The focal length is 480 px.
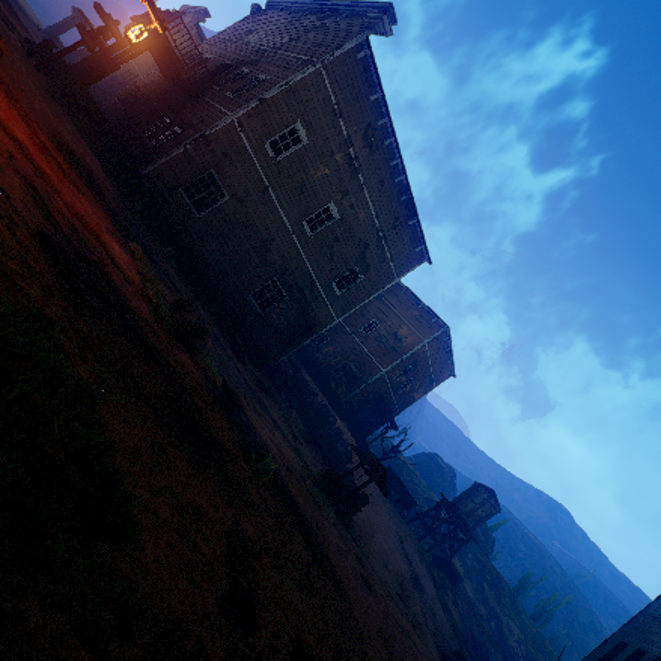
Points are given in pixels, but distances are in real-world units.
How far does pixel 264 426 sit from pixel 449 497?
62.7m

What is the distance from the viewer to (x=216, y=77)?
21.1 meters

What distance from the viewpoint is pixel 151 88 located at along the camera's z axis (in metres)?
24.6

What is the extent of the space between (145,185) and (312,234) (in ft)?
25.3

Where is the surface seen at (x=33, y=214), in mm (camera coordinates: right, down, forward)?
(-3522, -1383, 5444)

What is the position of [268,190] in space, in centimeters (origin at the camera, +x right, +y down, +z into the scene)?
(-262, -593, 1980)

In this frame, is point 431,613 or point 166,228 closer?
point 166,228

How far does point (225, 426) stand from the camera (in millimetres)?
8154

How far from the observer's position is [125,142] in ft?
65.4

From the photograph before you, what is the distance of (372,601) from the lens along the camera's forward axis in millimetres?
11859

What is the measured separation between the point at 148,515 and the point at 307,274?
20.1 meters

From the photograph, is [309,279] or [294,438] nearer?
[294,438]

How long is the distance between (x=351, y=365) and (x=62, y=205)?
29.9 metres

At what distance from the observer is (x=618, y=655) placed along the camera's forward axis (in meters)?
23.0

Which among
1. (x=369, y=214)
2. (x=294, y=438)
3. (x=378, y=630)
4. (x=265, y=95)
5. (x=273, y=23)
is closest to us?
(x=378, y=630)

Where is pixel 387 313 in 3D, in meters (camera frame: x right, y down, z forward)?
(4.65, -1.50, 40.16)

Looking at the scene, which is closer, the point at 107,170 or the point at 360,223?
the point at 107,170

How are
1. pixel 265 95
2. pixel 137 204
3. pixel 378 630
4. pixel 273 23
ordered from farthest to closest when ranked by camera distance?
pixel 273 23 > pixel 265 95 > pixel 137 204 > pixel 378 630

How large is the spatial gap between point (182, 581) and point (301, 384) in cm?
2853

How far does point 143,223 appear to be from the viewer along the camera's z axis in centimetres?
1663

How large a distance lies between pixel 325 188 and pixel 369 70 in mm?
5073

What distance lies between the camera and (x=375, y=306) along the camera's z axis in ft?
134

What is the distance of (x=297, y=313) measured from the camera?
24.2m
